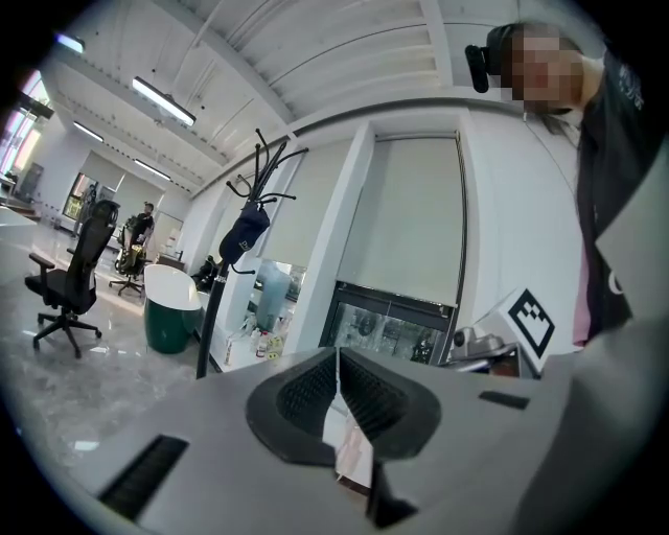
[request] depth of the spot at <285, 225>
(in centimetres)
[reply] around 141.8 centimetres
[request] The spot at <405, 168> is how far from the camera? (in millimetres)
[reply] around 1066 millimetres
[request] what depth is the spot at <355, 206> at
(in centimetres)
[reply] around 115.4 centimetres
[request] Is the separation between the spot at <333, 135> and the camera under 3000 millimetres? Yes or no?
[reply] yes
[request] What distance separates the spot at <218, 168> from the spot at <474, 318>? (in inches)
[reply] around 175.4 inches
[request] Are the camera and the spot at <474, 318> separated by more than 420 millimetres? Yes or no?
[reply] yes
